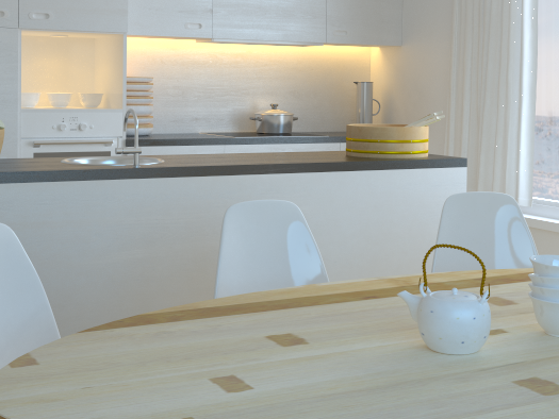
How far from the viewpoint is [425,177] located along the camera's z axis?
4082 millimetres

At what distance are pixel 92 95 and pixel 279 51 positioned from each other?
1462mm

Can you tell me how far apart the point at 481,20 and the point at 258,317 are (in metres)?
3.75

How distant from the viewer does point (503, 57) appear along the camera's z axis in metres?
5.28

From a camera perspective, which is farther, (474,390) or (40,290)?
(40,290)

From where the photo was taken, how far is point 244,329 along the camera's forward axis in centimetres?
208

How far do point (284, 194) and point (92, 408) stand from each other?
2253 millimetres

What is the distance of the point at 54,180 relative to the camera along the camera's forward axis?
334cm

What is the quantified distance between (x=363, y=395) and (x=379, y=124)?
2.92 m

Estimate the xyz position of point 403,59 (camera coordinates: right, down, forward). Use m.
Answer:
(0.84, -1.02, 6.32)

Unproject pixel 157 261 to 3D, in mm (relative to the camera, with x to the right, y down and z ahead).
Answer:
(-454, 189, 3556)

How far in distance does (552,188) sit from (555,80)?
2.01 ft

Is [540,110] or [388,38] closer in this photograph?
[540,110]

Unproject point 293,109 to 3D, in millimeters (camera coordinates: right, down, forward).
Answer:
(95, -692, 6442)

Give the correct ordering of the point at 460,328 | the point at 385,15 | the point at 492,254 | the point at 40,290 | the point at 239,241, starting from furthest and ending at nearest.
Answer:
1. the point at 385,15
2. the point at 492,254
3. the point at 239,241
4. the point at 40,290
5. the point at 460,328

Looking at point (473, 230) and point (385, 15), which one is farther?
point (385, 15)

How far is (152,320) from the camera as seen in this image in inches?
84.6

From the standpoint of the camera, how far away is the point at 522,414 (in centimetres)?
156

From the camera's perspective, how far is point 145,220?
3.51 meters

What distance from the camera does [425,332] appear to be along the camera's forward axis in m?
1.90

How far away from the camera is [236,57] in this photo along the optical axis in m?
6.20

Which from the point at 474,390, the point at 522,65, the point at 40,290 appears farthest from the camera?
the point at 522,65

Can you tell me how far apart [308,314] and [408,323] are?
236 millimetres
